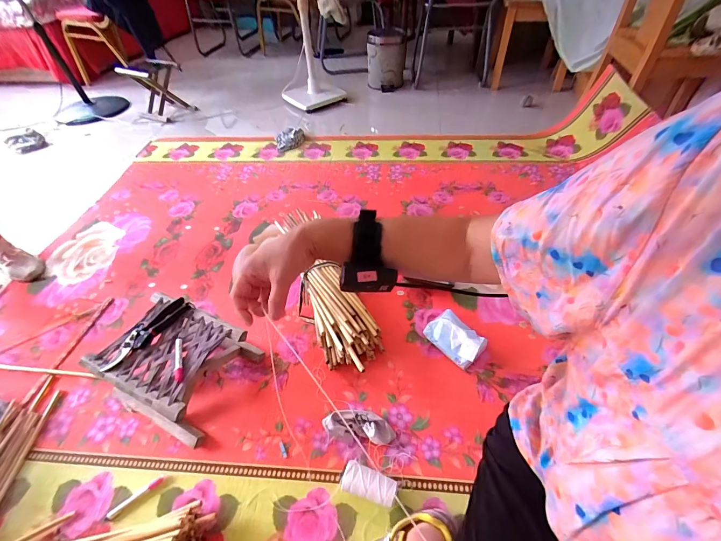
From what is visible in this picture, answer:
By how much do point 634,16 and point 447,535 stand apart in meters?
2.038

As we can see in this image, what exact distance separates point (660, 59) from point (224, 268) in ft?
6.050

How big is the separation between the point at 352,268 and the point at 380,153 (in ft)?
4.169

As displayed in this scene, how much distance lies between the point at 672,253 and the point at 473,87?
230.9 cm

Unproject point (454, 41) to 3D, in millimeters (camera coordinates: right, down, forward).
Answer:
(597, -1458, 2056)

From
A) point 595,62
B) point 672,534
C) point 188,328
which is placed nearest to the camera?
point 672,534

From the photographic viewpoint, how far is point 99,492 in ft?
2.238

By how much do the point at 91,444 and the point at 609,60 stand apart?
7.618 feet

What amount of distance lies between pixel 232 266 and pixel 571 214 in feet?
3.472

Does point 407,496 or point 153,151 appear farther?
point 153,151

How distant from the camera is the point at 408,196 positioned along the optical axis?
1317 mm

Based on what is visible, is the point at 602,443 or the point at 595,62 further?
the point at 595,62

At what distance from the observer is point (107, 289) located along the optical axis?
106.7 cm

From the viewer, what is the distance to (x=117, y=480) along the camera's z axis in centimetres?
69.5

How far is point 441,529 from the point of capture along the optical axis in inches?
21.49

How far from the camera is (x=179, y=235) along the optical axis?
1247 millimetres

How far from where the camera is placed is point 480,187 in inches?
52.93

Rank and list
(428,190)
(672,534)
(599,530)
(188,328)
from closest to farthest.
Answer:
(672,534)
(599,530)
(188,328)
(428,190)

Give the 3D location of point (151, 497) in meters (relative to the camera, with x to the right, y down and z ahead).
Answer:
(-0.434, 0.471, 0.670)

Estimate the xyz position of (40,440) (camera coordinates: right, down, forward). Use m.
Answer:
(-0.757, 0.402, 0.763)

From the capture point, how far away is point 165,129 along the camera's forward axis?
200.8 cm

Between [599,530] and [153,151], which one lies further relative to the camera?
[153,151]

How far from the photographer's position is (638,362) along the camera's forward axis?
0.219 m
